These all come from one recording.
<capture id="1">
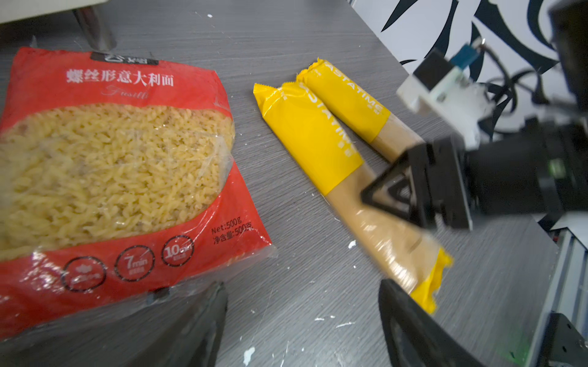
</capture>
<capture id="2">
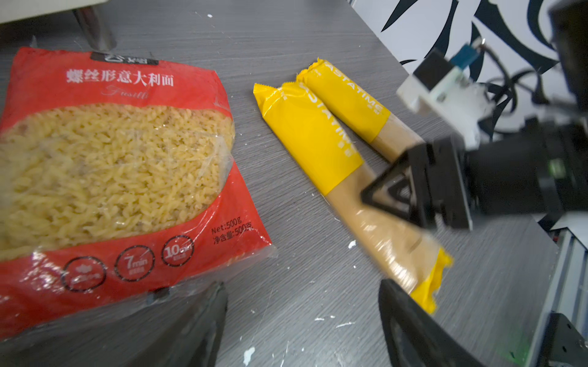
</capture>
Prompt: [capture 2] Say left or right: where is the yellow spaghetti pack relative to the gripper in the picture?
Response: right

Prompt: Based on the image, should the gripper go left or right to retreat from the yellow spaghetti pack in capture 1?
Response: left

